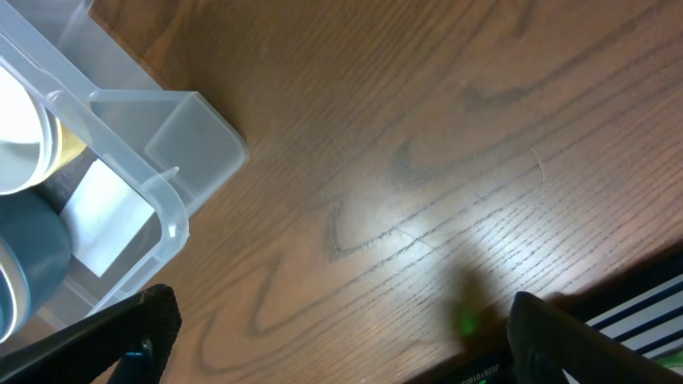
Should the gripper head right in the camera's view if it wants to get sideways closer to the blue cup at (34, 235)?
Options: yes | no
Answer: no
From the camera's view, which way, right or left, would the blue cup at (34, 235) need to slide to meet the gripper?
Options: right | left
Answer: right
